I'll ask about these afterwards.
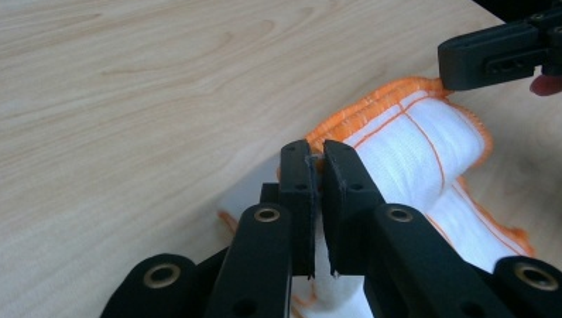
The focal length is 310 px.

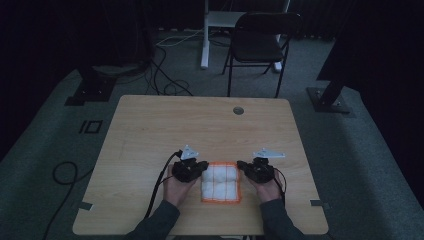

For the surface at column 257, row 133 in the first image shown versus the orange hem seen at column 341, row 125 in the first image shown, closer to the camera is the orange hem seen at column 341, row 125 in the first image shown.
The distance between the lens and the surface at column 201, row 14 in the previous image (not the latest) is 249 millimetres.
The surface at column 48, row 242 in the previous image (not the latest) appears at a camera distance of 139 millimetres.
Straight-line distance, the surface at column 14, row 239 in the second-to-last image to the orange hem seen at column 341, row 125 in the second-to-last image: 152 millimetres.
